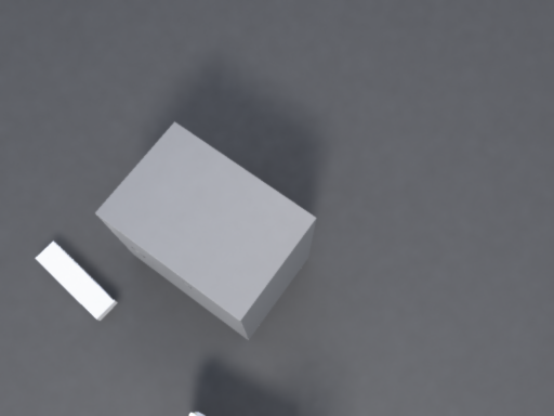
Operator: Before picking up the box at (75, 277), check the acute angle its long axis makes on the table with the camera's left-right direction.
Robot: 42°
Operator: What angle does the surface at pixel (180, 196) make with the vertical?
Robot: 90°
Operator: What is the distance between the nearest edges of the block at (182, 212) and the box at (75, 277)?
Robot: 0.034 meters
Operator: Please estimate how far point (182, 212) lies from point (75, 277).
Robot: 0.129 meters
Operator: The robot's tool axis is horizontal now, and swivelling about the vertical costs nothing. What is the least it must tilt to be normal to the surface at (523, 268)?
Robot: 90°
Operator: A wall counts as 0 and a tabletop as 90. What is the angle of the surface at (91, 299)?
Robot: 90°
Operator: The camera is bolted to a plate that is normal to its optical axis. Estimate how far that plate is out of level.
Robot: 19°
